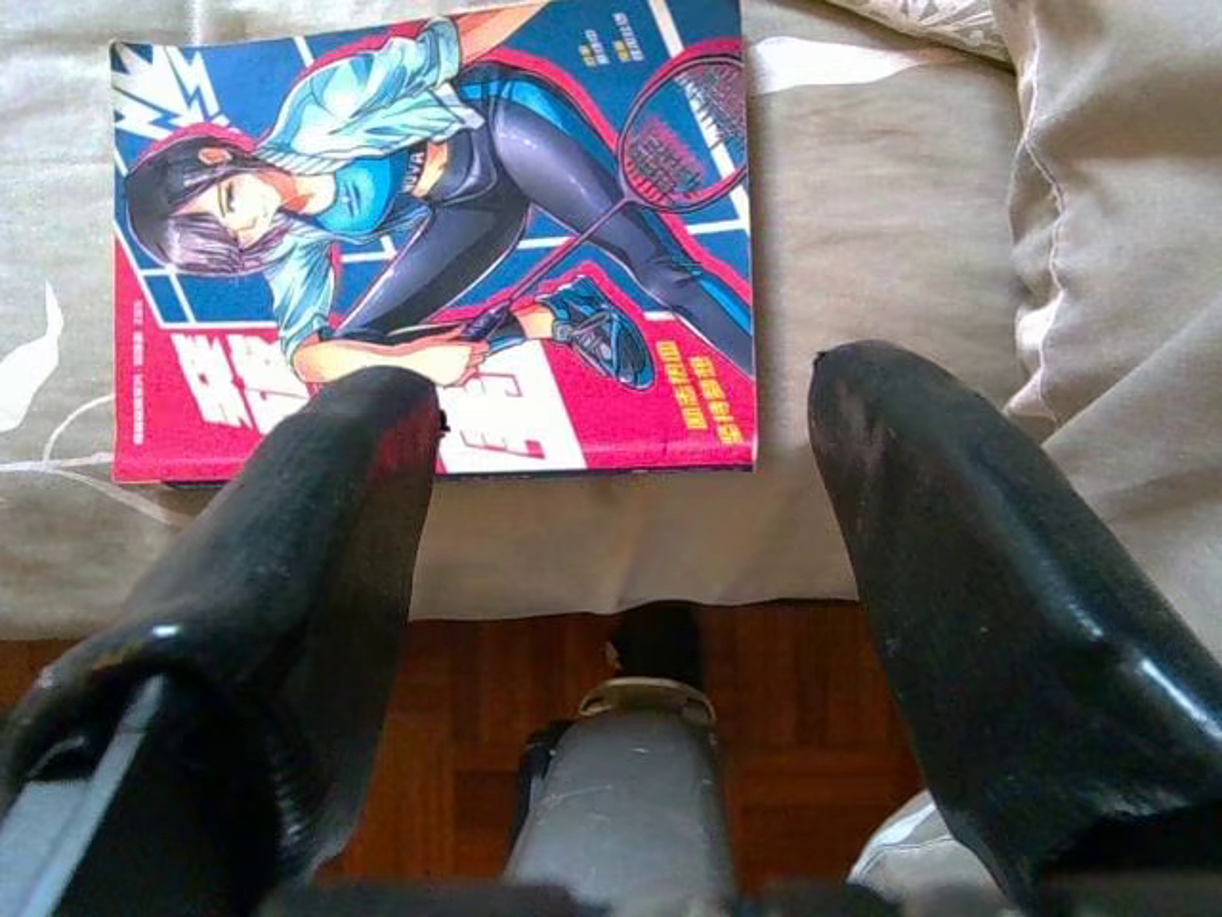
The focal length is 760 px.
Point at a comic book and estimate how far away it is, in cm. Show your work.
Location: (489, 201)
Opposite edges: (115, 245), (748, 234)
Apparent size = √((748 − 115)² + (245 − 234)²) = 633 px
True size ≈ 21.0 cm
Distance from the camera = focal length × true size / apparent size = 760 × 21.0 / 633 = 25.2 cm
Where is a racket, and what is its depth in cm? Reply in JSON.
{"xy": [680, 148], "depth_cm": 23.7}
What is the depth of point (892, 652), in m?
0.082
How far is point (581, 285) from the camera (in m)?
0.238
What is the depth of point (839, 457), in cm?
9.6
